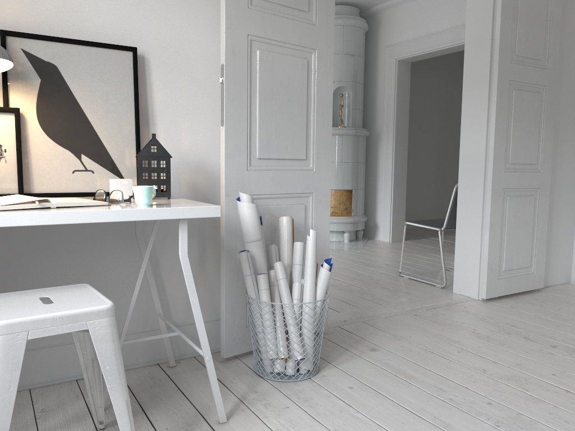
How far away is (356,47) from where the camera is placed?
5.74 meters

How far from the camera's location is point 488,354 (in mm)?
2441

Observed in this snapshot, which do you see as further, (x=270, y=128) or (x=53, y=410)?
(x=270, y=128)

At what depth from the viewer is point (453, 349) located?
251cm

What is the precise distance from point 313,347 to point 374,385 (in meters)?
0.31

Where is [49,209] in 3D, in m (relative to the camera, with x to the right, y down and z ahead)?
(-0.70, -0.01, 1.45)

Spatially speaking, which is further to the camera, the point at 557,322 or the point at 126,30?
the point at 557,322

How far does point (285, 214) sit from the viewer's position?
8.03 ft

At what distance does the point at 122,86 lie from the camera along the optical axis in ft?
6.70

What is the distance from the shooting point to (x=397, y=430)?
68.2 inches

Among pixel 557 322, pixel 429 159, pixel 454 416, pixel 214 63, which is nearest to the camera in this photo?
pixel 454 416

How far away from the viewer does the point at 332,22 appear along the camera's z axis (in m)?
2.54

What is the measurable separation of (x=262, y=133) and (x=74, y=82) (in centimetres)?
82

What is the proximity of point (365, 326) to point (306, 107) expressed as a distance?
1277mm

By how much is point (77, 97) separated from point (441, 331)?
2.18 metres

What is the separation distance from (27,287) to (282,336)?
105 cm

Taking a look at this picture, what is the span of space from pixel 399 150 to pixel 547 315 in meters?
3.13

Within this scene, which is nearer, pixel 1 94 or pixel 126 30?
pixel 1 94

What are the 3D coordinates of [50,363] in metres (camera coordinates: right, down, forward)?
(-0.98, 0.62, 2.05)

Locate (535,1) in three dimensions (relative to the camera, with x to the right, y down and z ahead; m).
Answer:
(1.67, -1.43, 3.36)

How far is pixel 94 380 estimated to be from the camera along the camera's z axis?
1.67 meters

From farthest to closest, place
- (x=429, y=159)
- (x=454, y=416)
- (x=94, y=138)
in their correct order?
(x=429, y=159), (x=94, y=138), (x=454, y=416)

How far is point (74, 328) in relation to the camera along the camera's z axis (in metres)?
1.30
